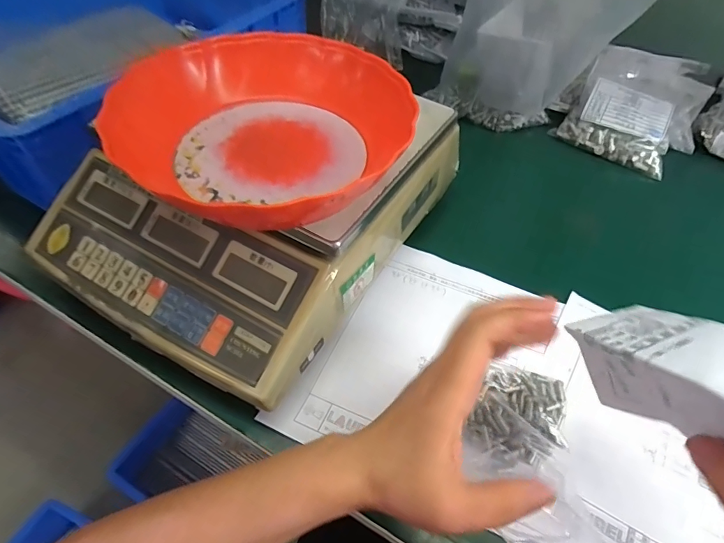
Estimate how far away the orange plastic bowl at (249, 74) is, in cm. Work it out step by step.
Endpoints: (94, 128), (416, 128)
Real span ≈ 24.2 cm
Apparent span = 416 − 94 = 322 px
Focal length ≈ 440 px
Depth = focal length × real span / apparent span = 440 × 24.2 / 322 = 33.1 cm
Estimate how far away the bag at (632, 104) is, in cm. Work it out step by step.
Endpoints: (559, 98), (694, 146)
Real span ≈ 19.8 cm
Apparent span = √((694 − 559)² + (146 − 98)²) = 143 px
Depth = focal length × real span / apparent span = 440 × 19.8 / 143 = 60.9 cm
